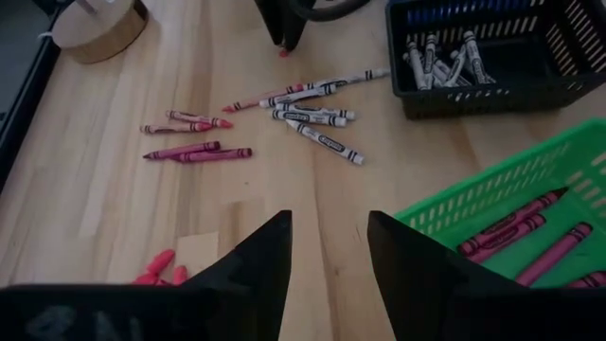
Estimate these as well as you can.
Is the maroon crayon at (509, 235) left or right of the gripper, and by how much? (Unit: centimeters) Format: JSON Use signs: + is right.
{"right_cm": 13.4}

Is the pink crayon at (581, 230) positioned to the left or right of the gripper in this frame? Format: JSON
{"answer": "right"}

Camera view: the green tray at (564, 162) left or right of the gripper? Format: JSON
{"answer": "right"}

